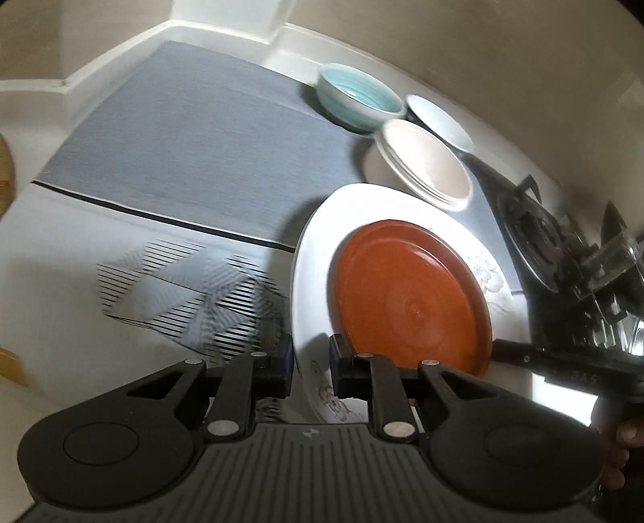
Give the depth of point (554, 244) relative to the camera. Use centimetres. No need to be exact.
It's roughly 41 centimetres from the lens.

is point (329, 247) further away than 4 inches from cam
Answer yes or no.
yes

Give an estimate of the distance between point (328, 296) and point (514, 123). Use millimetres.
About 657 millimetres apart.

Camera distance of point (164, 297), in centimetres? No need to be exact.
The depth is 17 centimetres.

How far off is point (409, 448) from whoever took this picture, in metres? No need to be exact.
Depth: 0.05 metres.

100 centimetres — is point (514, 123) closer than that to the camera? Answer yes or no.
yes

